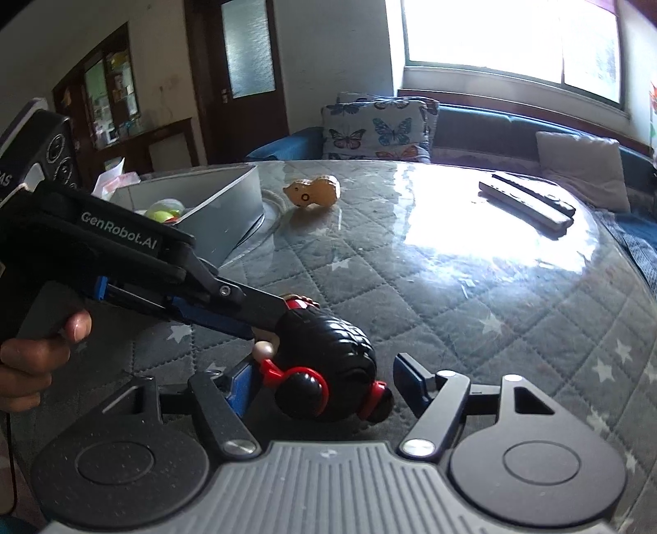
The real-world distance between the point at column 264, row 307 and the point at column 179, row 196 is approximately 13.8 in.
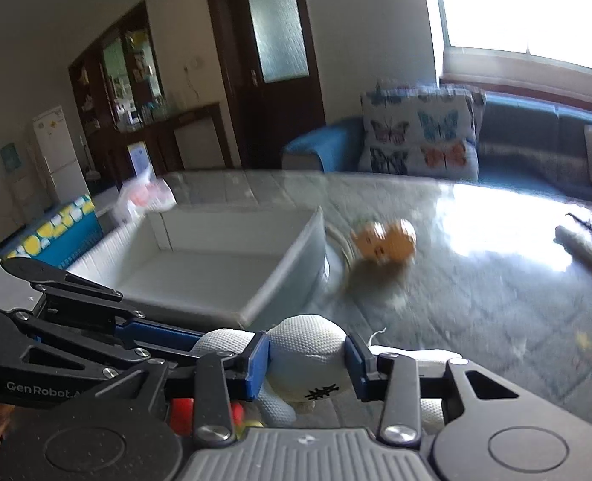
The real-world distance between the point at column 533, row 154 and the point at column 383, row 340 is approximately 66.2 in.
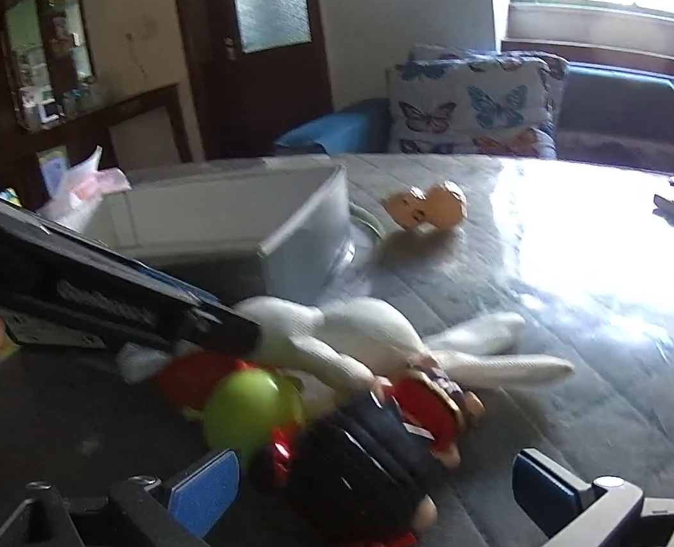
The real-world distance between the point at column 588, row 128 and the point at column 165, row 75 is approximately 88.0 in.
